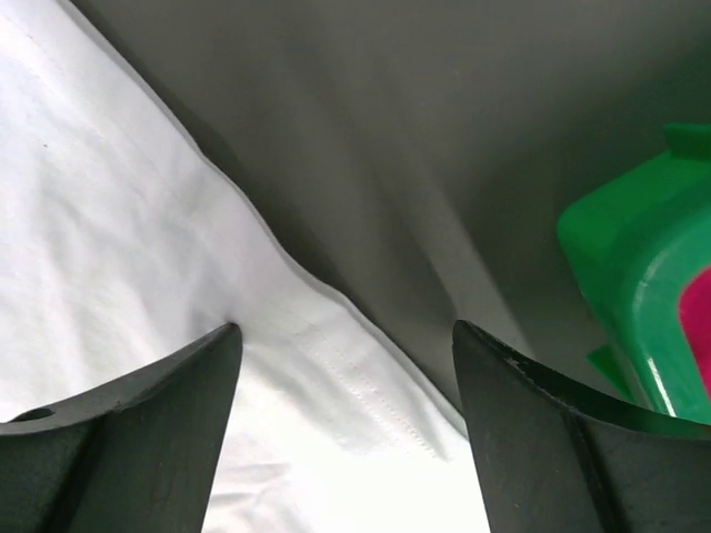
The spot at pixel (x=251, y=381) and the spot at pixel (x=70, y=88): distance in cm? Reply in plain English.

Around 10.6 cm, point to point.

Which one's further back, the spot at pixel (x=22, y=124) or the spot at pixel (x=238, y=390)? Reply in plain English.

The farther one is the spot at pixel (x=238, y=390).

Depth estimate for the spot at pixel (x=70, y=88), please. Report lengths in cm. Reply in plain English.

11.9 cm, roughly.

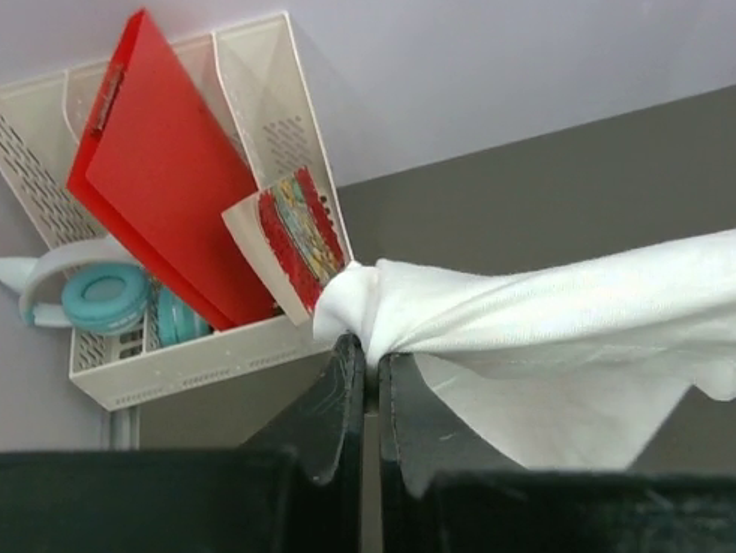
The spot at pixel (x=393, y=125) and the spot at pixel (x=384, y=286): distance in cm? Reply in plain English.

Around 67.7 cm, point to point.

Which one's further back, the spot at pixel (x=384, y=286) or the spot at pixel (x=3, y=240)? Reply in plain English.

The farther one is the spot at pixel (x=3, y=240).

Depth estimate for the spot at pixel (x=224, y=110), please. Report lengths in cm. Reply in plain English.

68.2 cm, roughly.

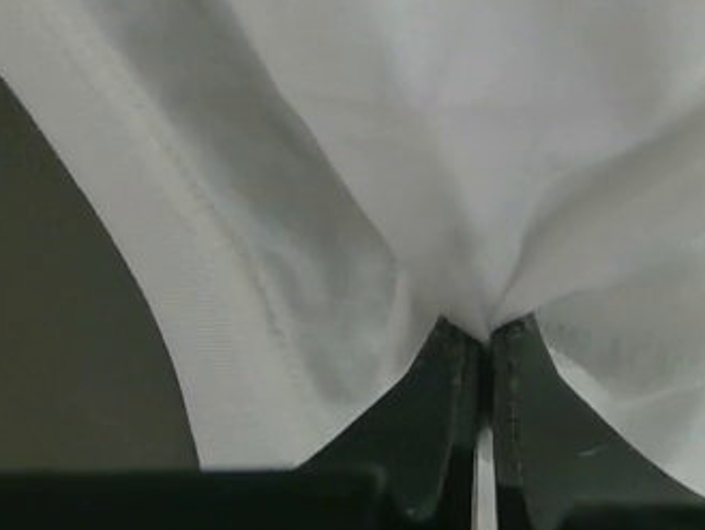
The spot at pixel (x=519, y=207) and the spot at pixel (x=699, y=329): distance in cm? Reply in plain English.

Around 4.1 cm, point to point.

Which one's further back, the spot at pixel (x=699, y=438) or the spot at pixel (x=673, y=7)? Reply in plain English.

The farther one is the spot at pixel (x=699, y=438).

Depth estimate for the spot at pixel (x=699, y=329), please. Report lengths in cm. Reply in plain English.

14.5 cm, roughly.

